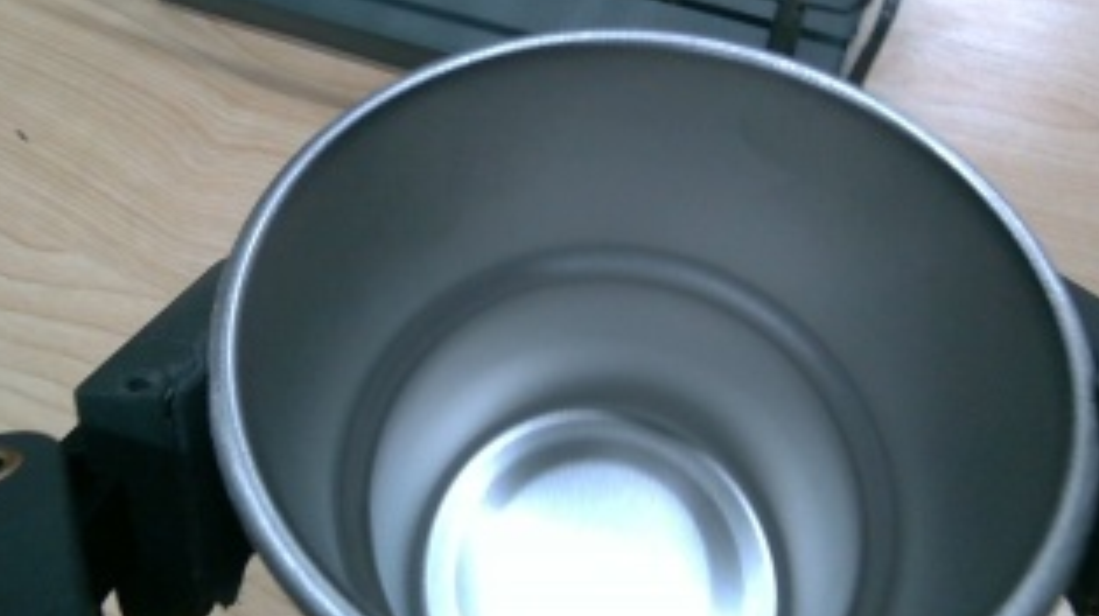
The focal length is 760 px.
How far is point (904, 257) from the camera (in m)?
0.089
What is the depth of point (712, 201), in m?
0.101
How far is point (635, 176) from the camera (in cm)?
10.1
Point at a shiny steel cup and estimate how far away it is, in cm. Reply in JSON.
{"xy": [652, 397], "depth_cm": 11.7}
